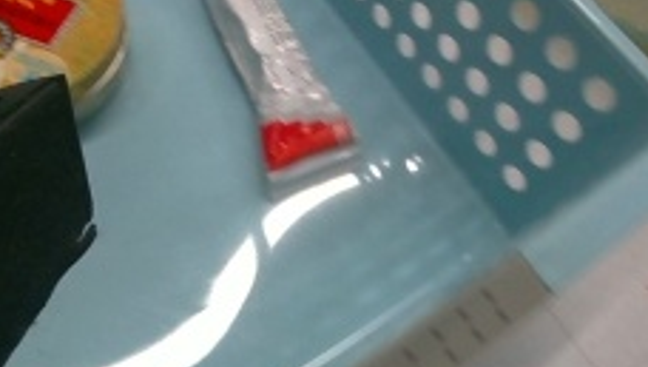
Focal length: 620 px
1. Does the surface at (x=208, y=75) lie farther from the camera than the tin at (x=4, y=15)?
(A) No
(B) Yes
(B)
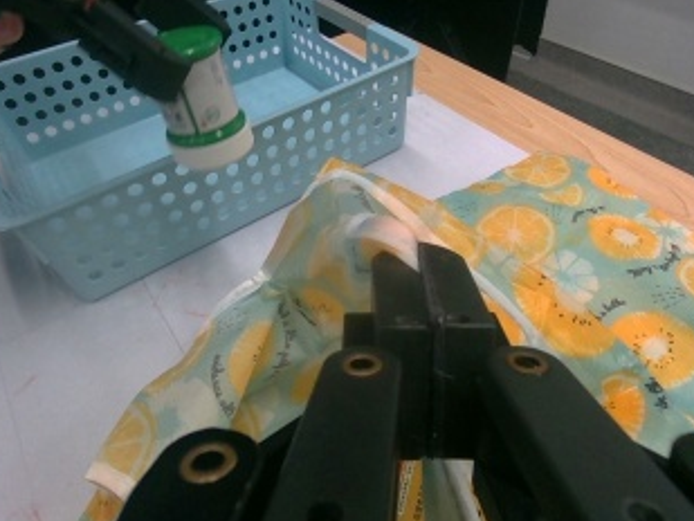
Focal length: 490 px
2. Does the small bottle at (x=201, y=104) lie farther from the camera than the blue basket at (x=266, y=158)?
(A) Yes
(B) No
(B)
